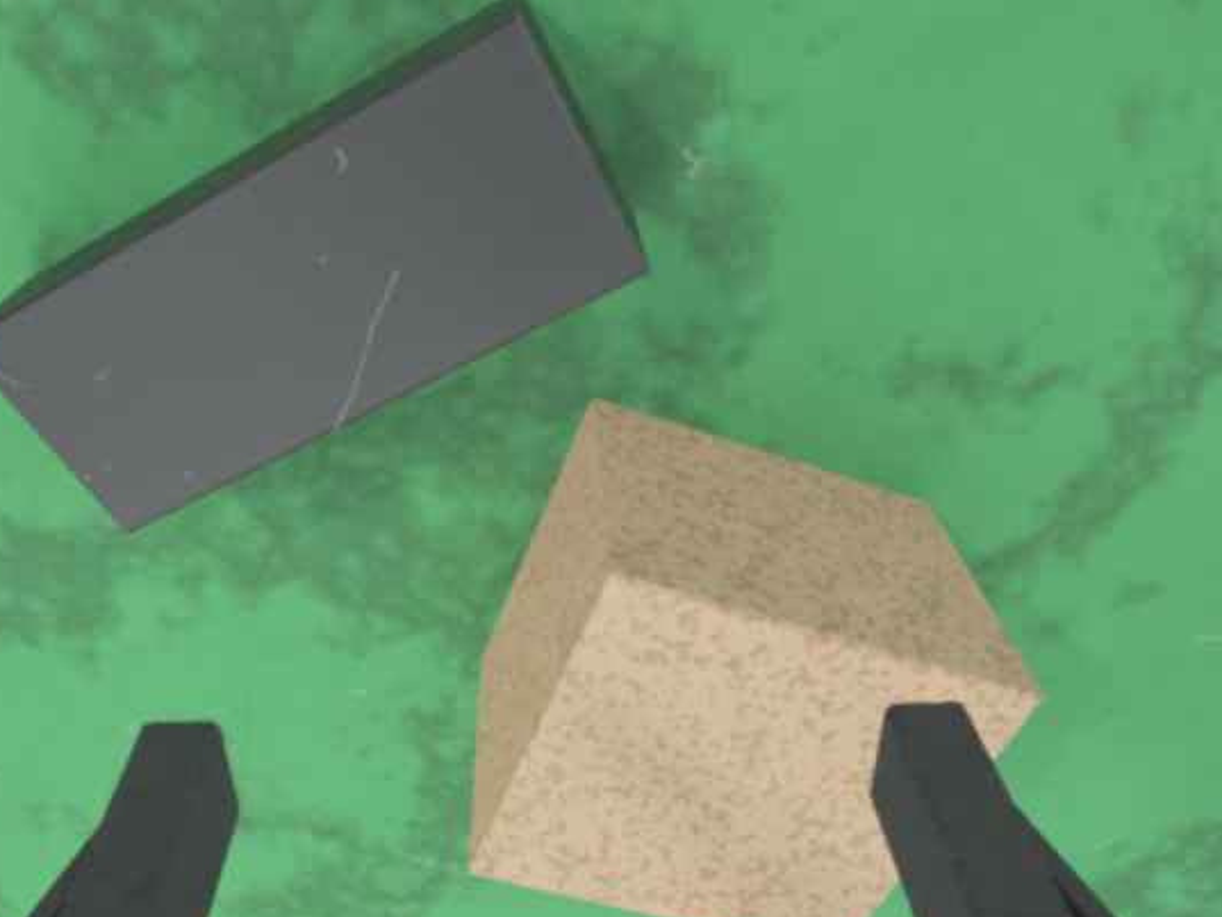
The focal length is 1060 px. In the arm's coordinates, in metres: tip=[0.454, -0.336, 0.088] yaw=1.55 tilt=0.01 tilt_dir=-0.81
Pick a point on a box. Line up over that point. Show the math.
Box: pixel (720, 683)
Spot straight below the gripper: (542, 318)
Gap right in the image ≈ 0.028 m
Gap up in the image ≈ -0.039 m
Image right, in the arm's axes = (cos(yaw), sin(yaw)) = (cos(1.55), sin(1.55)) = (0.021, 1.000)
Image up, in the arm's axes = (-sin(yaw), cos(yaw)) = (-1.000, 0.021)
Move = gap right × image right + gap up × image up = 0.028 × (0.021, 1.000) + (-0.039) × (-1.000, 0.021) = (0.040, 0.027) m
Goal = tip + move = (0.454, -0.336) + (0.040, 0.027) = (0.494, -0.309) m
Distance to move = √(0.040² + 0.027²) = 0.048 m
Lined up before moving (within 0.02 m)? 0.048 ≥ 0.02, so no
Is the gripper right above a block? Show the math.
Block: pixel (319, 271)
Spot straight below the gripper: (542, 318)
Gap right in the image ≈ -0.035 m
Gap up in the image ≈ 0.021 m
Image right, in the arm's axes = (cos(yaw), sin(yaw)) = (cos(1.55), sin(1.55)) = (0.021, 1.000)
Image up, in the arm's axes = (-sin(yaw), cos(yaw)) = (-1.000, 0.021)
Move = gap right × image right + gap up × image up = -0.035 × (0.021, 1.000) + 0.021 × (-1.000, 0.021) = (-0.022, -0.035) m
Goal = tip + move = (0.454, -0.336) + (-0.022, -0.035) = (0.432, -0.371) m
Distance to move = √((-0.022)² + (-0.035)²) = 0.041 m
Lined up (within 0.02 m)? 0.041 ≥ 0.02, so no
